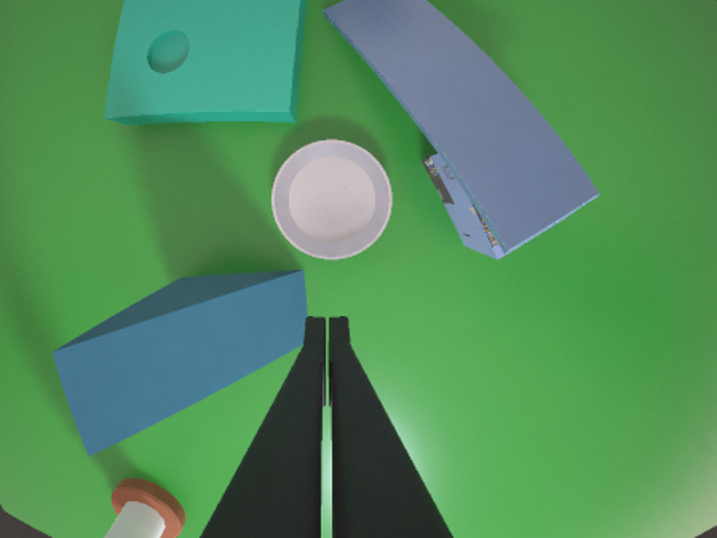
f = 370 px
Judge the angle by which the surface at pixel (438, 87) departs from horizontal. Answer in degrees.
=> about 26°
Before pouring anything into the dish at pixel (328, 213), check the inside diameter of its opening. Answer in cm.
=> about 8.0 cm
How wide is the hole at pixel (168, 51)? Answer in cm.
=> about 3.4 cm
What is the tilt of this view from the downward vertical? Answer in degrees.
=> about 11°
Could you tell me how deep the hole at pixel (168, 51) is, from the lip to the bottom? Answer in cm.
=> about 0.7 cm
